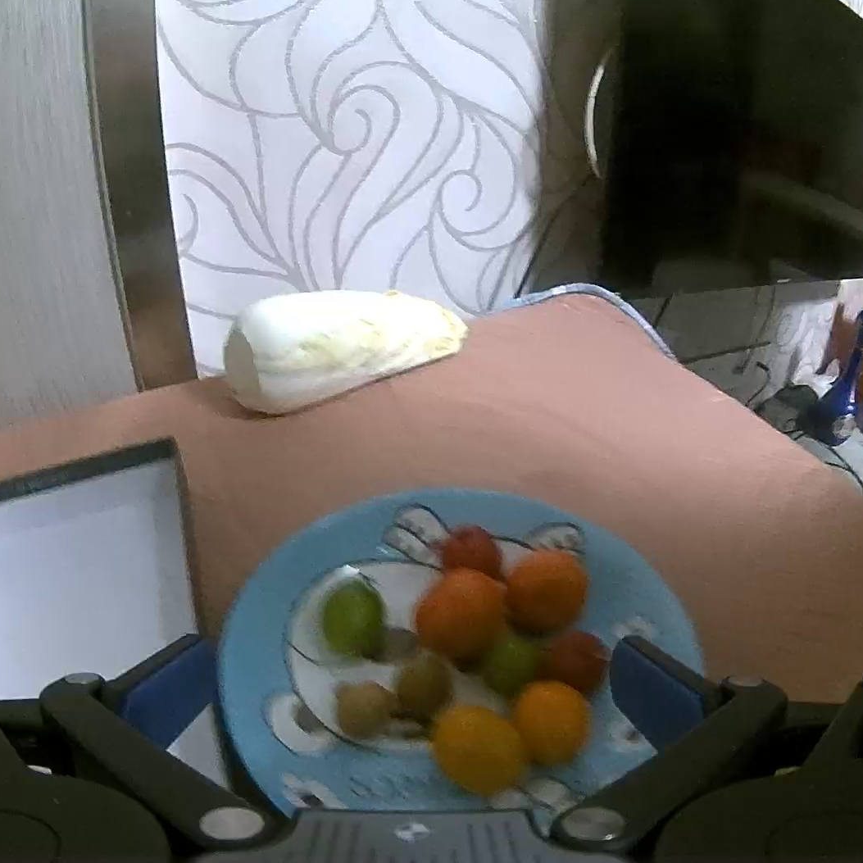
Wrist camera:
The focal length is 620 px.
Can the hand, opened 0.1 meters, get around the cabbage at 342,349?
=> yes
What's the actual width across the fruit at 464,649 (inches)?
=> 1.4 inches
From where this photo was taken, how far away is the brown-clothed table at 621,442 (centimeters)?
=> 42.2 centimeters
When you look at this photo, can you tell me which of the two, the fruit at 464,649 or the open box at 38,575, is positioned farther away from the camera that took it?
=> the open box
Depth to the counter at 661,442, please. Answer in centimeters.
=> 42.6 centimeters
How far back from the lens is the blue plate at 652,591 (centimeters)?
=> 27.3 centimeters
